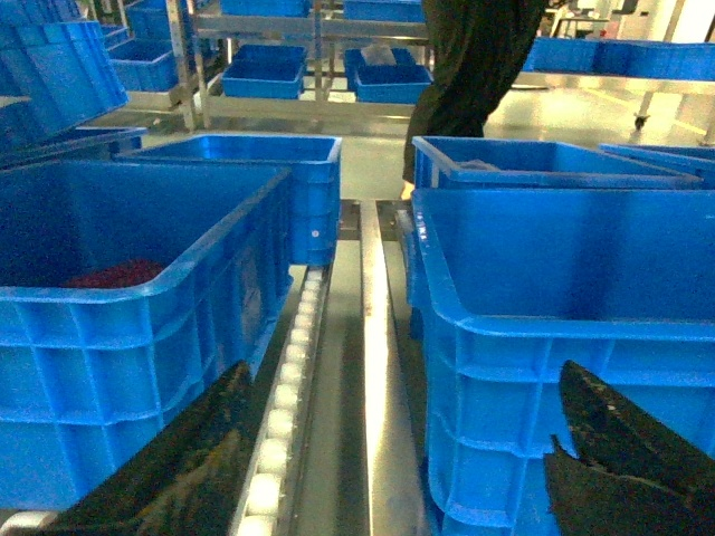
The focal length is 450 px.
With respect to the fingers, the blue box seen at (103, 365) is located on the left.
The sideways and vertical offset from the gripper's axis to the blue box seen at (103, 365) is 14.5 centimetres to the left and 8.6 centimetres down.
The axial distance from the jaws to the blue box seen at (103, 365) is 10.2 centimetres.
